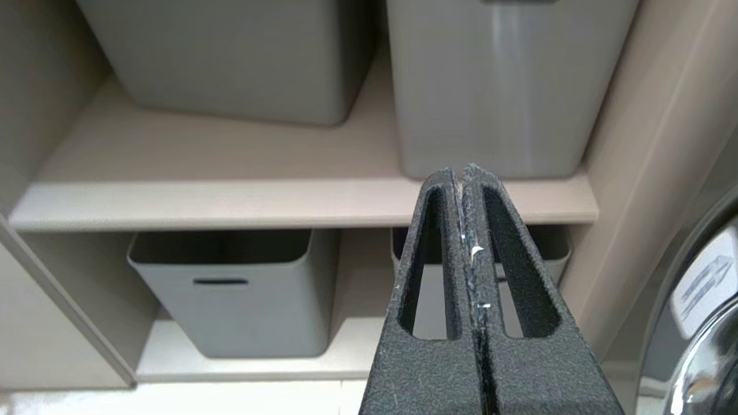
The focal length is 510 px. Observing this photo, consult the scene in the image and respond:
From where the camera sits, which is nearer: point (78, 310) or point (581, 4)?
point (581, 4)

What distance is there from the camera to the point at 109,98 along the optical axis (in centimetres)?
82.2

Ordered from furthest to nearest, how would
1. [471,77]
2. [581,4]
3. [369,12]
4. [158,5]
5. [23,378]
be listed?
1. [23,378]
2. [369,12]
3. [158,5]
4. [471,77]
5. [581,4]

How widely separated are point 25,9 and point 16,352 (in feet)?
1.727

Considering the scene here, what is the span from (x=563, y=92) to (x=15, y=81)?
66.4cm

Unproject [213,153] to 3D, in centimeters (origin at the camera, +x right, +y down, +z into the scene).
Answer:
(-21.5, -7.5, 72.2)

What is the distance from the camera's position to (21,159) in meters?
0.681

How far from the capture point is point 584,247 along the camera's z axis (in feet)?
2.182

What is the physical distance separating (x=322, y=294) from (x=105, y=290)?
342mm

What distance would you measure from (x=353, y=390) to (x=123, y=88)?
646 millimetres

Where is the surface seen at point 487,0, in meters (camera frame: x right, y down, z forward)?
(0.109, -0.193, 0.460)

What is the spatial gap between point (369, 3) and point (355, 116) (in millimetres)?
178

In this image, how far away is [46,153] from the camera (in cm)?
72.3

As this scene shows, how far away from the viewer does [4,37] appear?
65.3 centimetres

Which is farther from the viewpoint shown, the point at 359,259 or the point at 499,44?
the point at 359,259

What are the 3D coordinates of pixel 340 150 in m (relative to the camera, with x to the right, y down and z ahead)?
(-0.040, -0.081, 0.714)

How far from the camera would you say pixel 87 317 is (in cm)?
80.6

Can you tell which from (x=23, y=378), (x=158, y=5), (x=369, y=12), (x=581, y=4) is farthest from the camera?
(x=23, y=378)

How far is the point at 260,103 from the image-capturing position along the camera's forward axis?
2.412 feet

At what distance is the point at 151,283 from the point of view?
0.767 m

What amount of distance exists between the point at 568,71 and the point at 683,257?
219 mm

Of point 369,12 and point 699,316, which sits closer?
point 699,316

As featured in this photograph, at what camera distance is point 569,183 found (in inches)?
25.19
